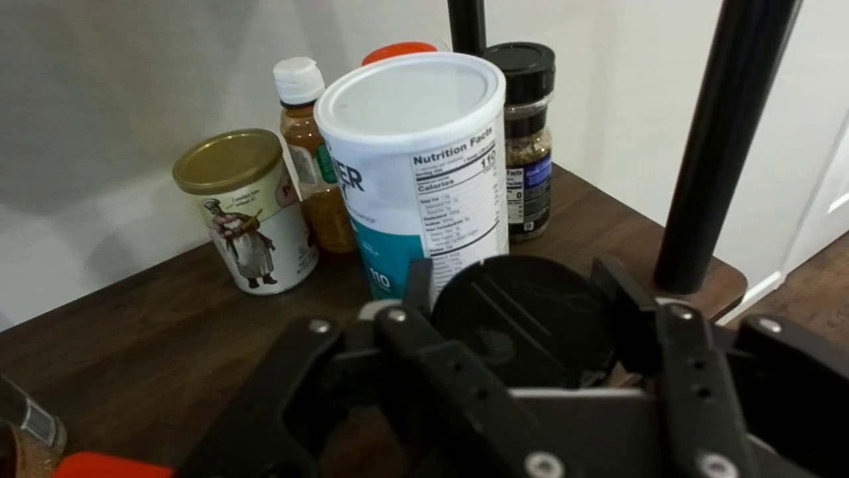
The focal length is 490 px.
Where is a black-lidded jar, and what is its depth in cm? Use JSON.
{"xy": [521, 332], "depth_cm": 14.4}
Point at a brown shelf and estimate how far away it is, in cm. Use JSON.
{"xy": [166, 346], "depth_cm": 33.9}
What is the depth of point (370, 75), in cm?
29.2
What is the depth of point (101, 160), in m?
0.448
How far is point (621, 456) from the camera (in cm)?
8.1
